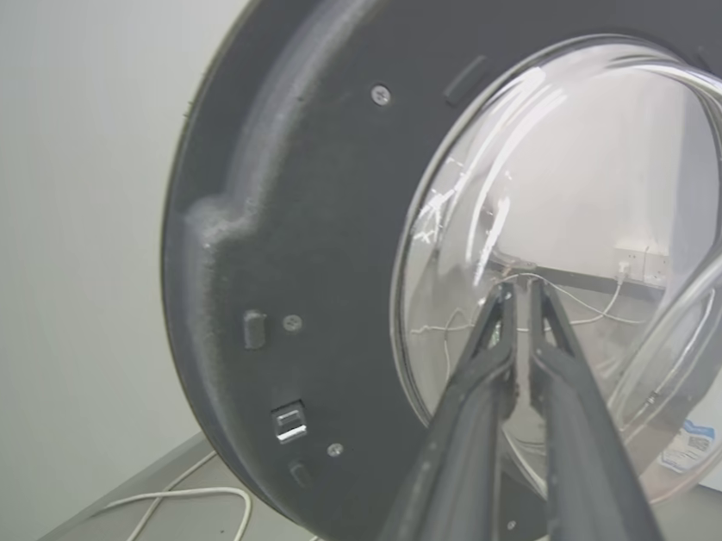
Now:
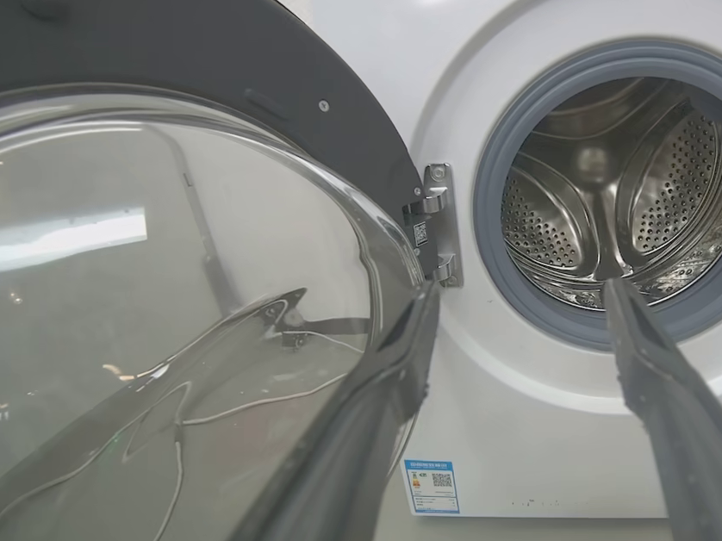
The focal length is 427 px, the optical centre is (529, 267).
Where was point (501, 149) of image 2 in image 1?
out of view
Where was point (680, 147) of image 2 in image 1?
out of view
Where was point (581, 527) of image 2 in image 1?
out of view
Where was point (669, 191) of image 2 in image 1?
out of view
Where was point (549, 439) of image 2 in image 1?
out of view
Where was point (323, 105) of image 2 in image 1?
out of view
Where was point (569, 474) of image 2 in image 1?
out of view
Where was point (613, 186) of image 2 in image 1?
out of view
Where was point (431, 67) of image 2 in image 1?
out of view
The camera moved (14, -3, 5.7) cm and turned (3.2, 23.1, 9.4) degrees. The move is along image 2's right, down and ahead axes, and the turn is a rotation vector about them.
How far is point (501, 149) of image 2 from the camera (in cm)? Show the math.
In image 1: out of view, so can't triangulate
Depth by eye ≈ 43.6 cm
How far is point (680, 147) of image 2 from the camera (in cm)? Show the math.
In image 1: out of view, so can't triangulate
Depth by eye ≈ 77.5 cm
